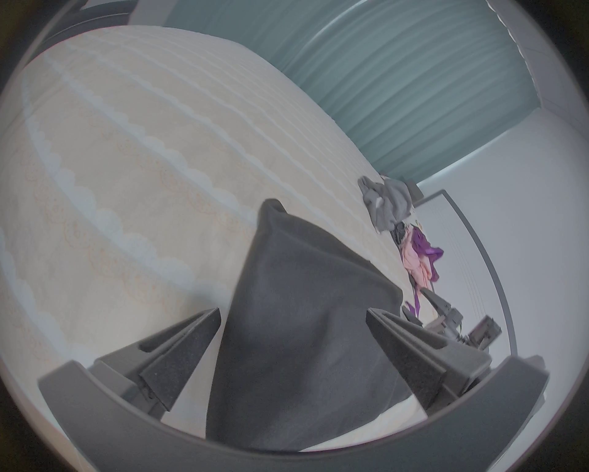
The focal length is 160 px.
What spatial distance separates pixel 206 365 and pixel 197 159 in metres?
0.164

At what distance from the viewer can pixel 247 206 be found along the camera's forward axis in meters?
0.145

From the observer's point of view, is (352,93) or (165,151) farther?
(352,93)

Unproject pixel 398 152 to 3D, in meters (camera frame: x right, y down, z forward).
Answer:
(1.016, -0.808, 1.257)

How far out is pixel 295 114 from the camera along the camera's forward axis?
0.387m

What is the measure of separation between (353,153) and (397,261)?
1.886ft

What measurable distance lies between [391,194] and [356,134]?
3.899 feet

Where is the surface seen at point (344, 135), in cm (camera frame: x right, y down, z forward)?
(32.2, -63.8, 88.4)

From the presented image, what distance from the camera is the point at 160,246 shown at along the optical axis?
0.273 feet

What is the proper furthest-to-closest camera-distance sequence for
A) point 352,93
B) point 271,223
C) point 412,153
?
point 412,153, point 352,93, point 271,223

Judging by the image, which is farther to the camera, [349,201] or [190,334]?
[349,201]

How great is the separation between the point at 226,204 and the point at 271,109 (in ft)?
0.991

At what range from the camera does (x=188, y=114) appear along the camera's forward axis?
0.136 m

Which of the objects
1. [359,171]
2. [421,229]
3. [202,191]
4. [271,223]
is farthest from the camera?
[421,229]

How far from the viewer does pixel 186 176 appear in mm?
113

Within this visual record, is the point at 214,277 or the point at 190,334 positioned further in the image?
the point at 214,277

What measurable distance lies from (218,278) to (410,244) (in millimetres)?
622

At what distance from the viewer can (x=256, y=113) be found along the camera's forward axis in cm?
24.1

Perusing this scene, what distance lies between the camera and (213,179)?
0.429 ft

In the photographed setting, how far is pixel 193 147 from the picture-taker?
0.127m

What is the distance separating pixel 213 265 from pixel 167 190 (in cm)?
6.7

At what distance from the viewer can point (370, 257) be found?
295 millimetres

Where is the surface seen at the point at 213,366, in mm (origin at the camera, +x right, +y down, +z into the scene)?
(-50, 81, 75)
